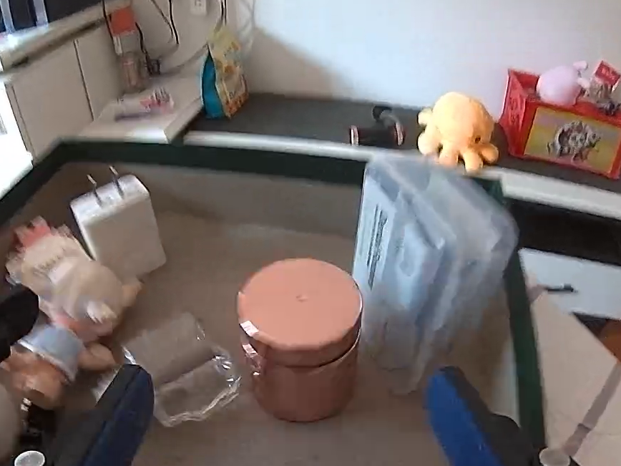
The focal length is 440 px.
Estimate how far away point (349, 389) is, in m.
0.18
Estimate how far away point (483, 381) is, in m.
0.17
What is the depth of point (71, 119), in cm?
101.3
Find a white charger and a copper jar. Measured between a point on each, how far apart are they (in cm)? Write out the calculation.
White charger: pixel (115, 218), depth ≈ 21.5 cm
Copper jar: pixel (297, 312), depth ≈ 15.8 cm
Gap across the image ≈ 10.1 cm
Depth gap = 21.5 − 15.8 = 5.7 cm
Straight-line distance = √(gap across the image² + depth gap²) = √(10.1² + 5.7²) = 11.6 cm
